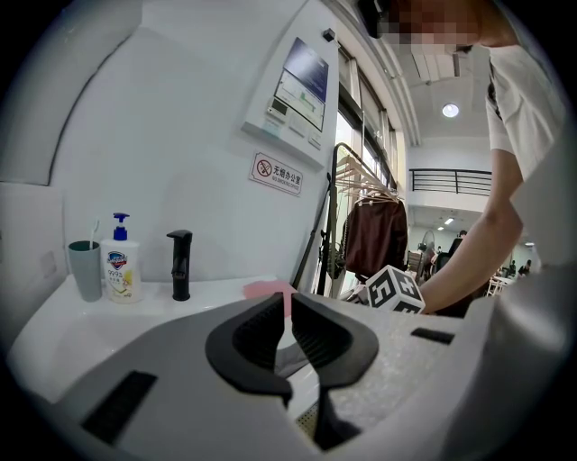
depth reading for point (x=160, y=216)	30.9 cm
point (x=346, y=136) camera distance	159.7 cm
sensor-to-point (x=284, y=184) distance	57.2 cm
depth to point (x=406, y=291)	14.5 cm
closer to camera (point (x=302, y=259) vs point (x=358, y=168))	point (x=302, y=259)
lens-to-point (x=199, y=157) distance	35.6 cm
